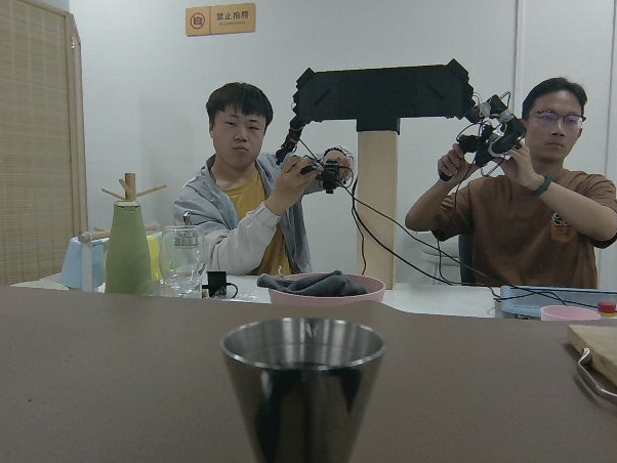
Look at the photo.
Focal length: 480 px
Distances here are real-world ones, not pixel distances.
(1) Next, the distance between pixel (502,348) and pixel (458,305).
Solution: 59.8cm.
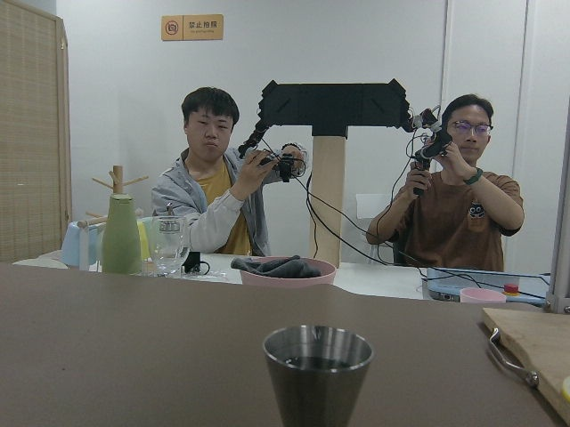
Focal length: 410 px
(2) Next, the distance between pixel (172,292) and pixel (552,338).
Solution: 49.5cm.
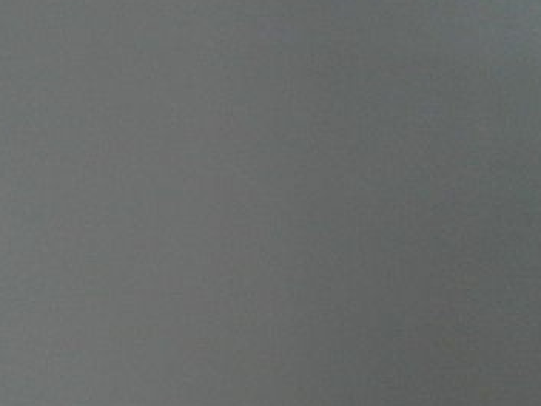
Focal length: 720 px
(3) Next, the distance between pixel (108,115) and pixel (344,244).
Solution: 16.4cm.
